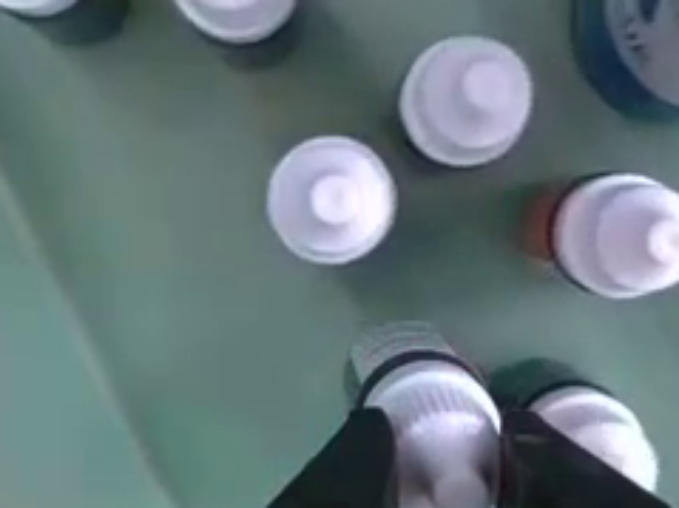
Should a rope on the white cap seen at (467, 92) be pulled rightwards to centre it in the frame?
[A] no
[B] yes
[A] no
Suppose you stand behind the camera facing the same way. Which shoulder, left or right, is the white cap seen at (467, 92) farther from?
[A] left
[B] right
[A] left
